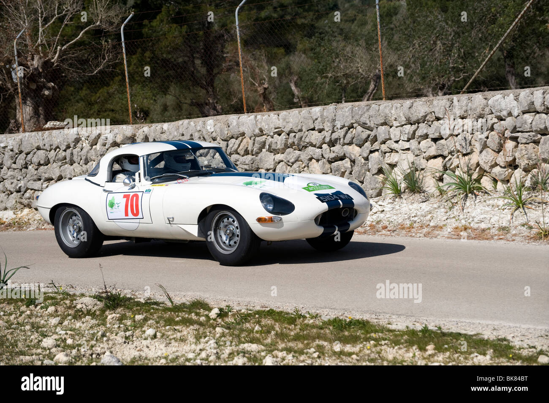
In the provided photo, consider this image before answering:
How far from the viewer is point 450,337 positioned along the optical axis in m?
4.49

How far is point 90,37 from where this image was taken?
19.2m

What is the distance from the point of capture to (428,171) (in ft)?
37.0

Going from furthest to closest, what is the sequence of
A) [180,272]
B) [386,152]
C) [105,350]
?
[386,152]
[180,272]
[105,350]

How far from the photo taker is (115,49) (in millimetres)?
19484

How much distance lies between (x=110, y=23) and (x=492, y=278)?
721 inches

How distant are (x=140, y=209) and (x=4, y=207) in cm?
995

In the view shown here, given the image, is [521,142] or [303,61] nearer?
[521,142]

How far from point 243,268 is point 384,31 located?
22049 millimetres

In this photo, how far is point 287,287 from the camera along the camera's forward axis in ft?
21.4

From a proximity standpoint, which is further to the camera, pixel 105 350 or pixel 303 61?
pixel 303 61

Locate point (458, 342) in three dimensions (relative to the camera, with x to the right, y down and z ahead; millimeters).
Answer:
(1372, 1052, 4344)

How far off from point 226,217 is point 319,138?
5.33 m

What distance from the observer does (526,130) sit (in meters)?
10.2

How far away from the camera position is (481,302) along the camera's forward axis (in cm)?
556

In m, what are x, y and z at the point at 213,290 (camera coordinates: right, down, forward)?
(-0.69, 1.00, 6.51)

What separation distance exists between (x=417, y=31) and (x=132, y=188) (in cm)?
2013

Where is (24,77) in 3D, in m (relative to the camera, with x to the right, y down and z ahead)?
(-7.76, -3.86, 18.09)

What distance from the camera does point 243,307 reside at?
18.8 feet

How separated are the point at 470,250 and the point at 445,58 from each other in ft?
58.4

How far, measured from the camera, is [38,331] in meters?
5.28

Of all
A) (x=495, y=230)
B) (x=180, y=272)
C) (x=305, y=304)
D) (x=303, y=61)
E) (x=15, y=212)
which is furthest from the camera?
(x=303, y=61)

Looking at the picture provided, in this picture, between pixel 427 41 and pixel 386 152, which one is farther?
pixel 427 41
